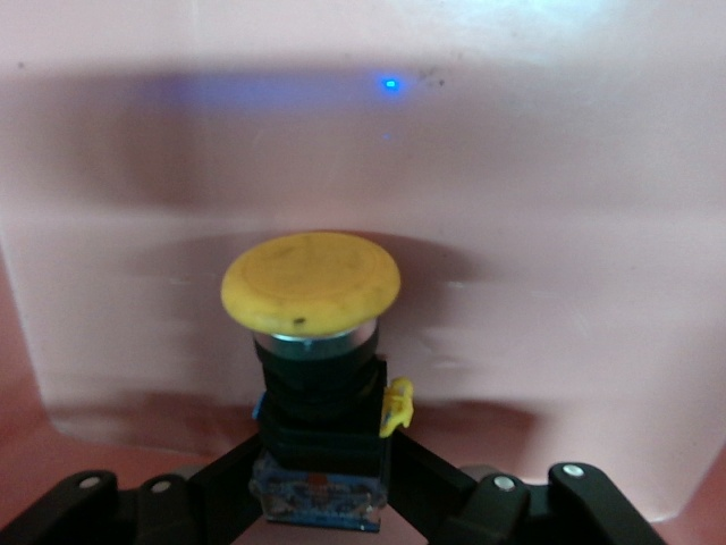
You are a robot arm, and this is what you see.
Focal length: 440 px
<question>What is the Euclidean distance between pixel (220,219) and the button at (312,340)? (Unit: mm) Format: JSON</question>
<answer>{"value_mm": 46}</answer>
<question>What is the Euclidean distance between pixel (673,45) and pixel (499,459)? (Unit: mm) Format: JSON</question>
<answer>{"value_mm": 122}</answer>
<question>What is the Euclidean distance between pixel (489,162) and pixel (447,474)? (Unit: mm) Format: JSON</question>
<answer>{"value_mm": 79}</answer>
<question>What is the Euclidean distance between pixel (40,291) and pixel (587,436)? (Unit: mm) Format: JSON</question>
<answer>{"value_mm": 174}</answer>
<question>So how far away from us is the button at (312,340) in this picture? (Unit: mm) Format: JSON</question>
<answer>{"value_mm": 92}</answer>
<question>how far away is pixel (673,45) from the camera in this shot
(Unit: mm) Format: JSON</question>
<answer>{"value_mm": 91}</answer>
